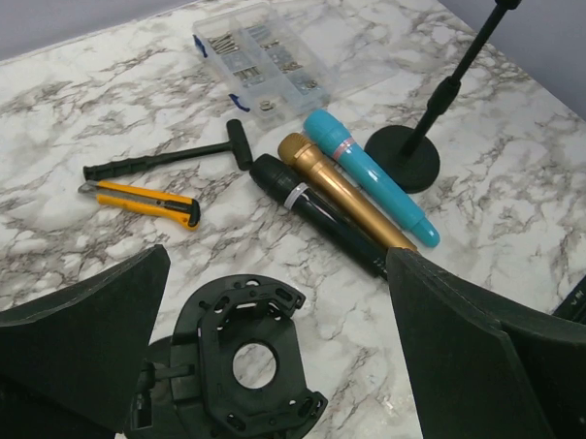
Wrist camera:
Q1. Depth reading at the microphone at [333, 138]? Round it.
A1. Maybe 50 centimetres.

Q2. What distance along the pointing axis separates the jaws from the yellow utility knife at [179, 208]? Round it.
A2. About 20 centimetres.

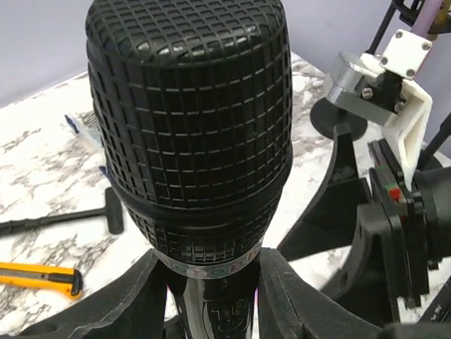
Q3. Depth reading at the microphone at [189, 53]? Round it.
A3. Maybe 7 centimetres.

Q4. What distance along the pointing axis separates the jaws from the yellow utility knife at [66, 280]? Round it.
A4. About 16 centimetres.

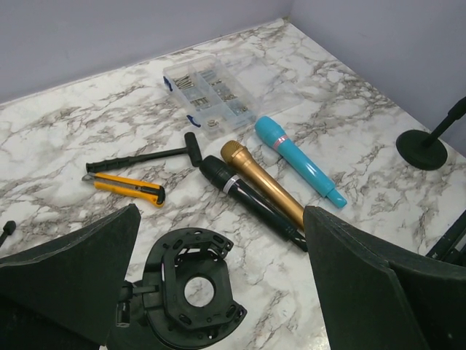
Q5. Depth reading at the microphone at [269, 130]? Round it.
A5. Maybe 57 centimetres.

Q6. What distance along the pointing axis separates the jaws from the yellow utility knife at [153, 192]? Round it.
A6. About 21 centimetres.

